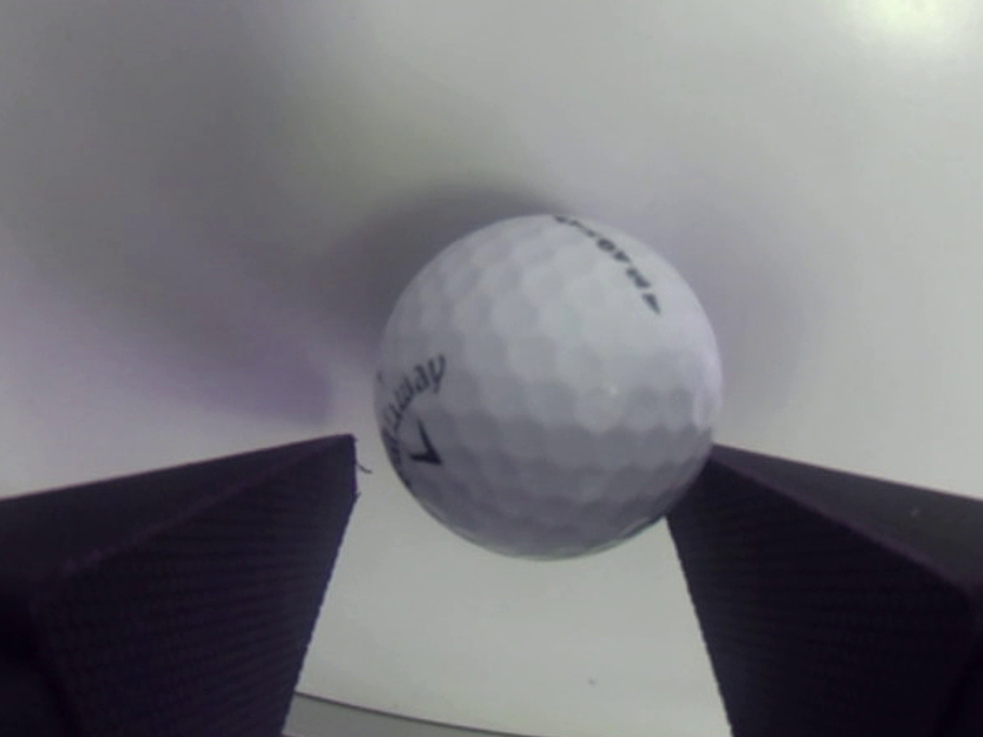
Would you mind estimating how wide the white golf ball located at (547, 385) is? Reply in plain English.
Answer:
Around 0.048 metres across.
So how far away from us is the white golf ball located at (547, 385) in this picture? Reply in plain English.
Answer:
Its depth is about 0.095 metres.
